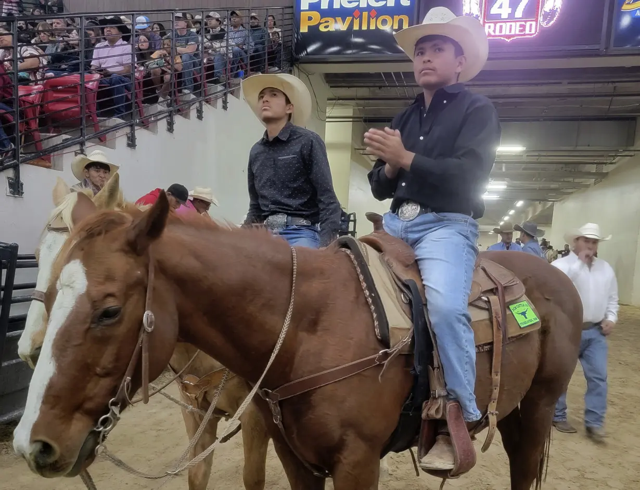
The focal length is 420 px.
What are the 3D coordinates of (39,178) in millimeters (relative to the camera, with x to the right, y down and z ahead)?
(-2650, -628, 3998)

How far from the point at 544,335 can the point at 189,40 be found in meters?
7.89

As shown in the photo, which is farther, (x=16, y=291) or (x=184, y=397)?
(x=16, y=291)

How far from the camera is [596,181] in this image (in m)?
18.2

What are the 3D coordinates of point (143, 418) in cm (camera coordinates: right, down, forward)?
(-183, 181, 440)

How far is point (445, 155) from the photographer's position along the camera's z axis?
1.93 m

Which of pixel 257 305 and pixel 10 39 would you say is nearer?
pixel 257 305

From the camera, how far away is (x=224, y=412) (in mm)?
2531

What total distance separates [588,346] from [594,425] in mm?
789

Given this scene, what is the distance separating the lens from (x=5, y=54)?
224 inches

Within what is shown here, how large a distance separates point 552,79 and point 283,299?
10.7 metres

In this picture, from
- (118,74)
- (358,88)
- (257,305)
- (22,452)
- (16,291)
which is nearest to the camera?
(22,452)

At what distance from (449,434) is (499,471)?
8.07 feet

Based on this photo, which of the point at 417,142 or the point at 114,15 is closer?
the point at 417,142

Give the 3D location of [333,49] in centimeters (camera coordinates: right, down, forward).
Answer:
(27, -399, 862)

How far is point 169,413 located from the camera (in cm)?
456

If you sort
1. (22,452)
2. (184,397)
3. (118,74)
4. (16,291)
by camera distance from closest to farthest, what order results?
(22,452), (184,397), (16,291), (118,74)

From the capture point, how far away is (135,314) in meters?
1.22

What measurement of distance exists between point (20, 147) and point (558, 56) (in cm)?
852

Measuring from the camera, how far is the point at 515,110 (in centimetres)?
1277

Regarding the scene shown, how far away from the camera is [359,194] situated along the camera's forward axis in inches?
568

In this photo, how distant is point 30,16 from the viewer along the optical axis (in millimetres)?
4145

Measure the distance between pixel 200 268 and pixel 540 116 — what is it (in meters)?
14.0
